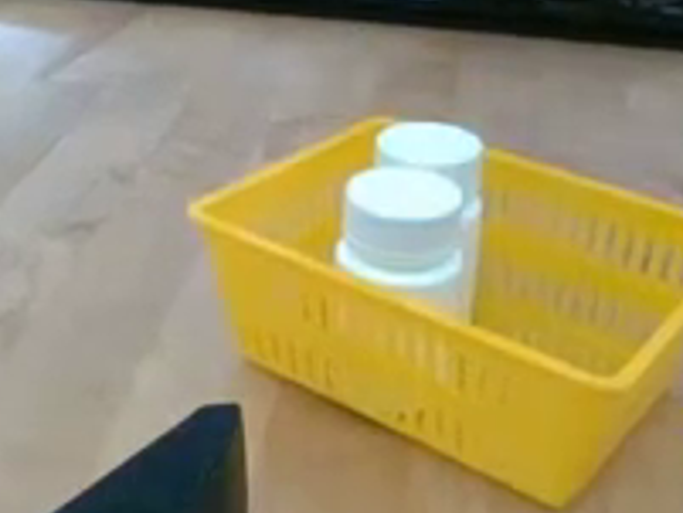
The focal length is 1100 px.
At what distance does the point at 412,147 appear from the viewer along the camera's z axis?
0.368m

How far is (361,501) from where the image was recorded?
1.102 feet

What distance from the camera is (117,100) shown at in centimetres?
62.0

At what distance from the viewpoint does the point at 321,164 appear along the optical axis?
1.341 feet

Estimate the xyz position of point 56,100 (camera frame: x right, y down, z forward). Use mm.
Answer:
(-159, -87, 616)

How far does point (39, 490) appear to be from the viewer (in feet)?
1.098

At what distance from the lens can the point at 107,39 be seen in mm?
712

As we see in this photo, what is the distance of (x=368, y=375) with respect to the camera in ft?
1.148

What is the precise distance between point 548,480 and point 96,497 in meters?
0.261

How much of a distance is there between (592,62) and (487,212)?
1.153 feet

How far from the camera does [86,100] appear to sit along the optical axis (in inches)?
24.32

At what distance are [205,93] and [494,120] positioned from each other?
16.6cm

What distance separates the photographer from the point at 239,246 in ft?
1.170

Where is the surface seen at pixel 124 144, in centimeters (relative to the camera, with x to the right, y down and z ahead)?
(-11.1, -5.8, 56.7)

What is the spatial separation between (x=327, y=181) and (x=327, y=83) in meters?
0.258

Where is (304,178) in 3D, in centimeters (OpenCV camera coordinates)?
(-1.3, -2.9, 40.3)
